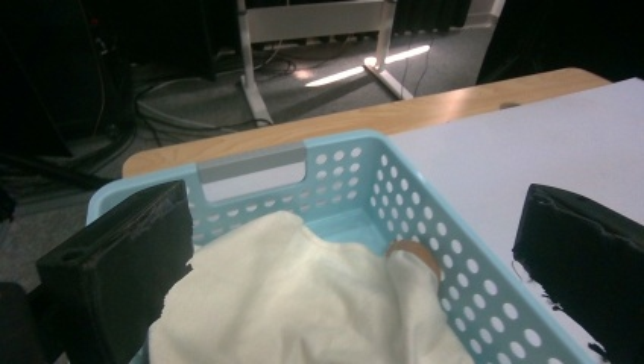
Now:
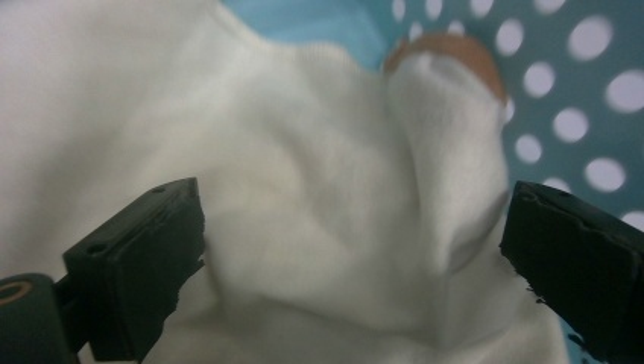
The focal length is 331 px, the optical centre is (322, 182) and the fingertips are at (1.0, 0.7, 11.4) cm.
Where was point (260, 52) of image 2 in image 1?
[321, 247]
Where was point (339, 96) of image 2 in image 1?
[362, 268]
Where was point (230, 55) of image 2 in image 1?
[307, 249]
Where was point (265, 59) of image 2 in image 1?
[324, 250]
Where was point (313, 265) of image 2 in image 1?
[354, 350]
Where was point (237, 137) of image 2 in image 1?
[313, 288]
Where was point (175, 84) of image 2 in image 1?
[283, 263]
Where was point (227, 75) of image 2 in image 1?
[305, 258]
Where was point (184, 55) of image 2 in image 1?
[288, 250]
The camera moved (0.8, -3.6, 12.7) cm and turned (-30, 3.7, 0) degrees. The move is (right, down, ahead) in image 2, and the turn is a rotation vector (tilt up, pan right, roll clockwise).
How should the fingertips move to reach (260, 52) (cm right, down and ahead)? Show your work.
Match in image 1: (321, 247)
Lens distortion: small
Corrected for the turn = (321, 247) rotated by (30, -3.7, 0) degrees = (299, 69)
Disparity in x = 299 − 260 = 39 px
Pixels from centre = 299 − 322 = -23 px
Depth = (focal length × move right − pixels from centre × move ahead) / disparity = (331 × 0.8 − (-23) × 12.7) / 39 = (264.8 − (-292.1)) / 39 = 556.9 / 39 = 14.3 cm
Right of the camera = (x − centre x) × depth / focal length = (260 − 322) × 14.3 / 331 = -2.7 cm
Down from the camera = (y − centre y) × depth / focal length = (52 − 182) × 14.3 / 331 = -5.6 cm
Offset = (right, down, depth) − fingertips = (-2.7, -5.6, 14.3) − (1.0, 0.7, 11.4) = (-3.7, -6.3, 2.9) cm
Between the fingers? no
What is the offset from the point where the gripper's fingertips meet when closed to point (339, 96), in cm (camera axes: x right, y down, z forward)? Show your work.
Match in image 1: (362, 268)
Lens distortion: small
Corrected for the turn = (362, 268) rotated by (30, -3.7, 0) degrees = (340, 91)
Disparity in y = 91 − 96 = -5 px, too small to triangulate
Estimated depth ≈ 13.1 cm
Right of the camera = (x − centre x) × depth / focal length = (339 − 322) × 13.1 / 331 = 0.7 cm
Down from the camera = (y − centre y) × depth / focal length = (96 − 182) × 13.1 / 331 = -3.4 cm
Offset = (right, down, depth) − fingertips = (0.7, -3.4, 13.1) − (1.0, 0.7, 11.4) = (-0.3, -4.1, 1.7) cm
Between the fingers? no
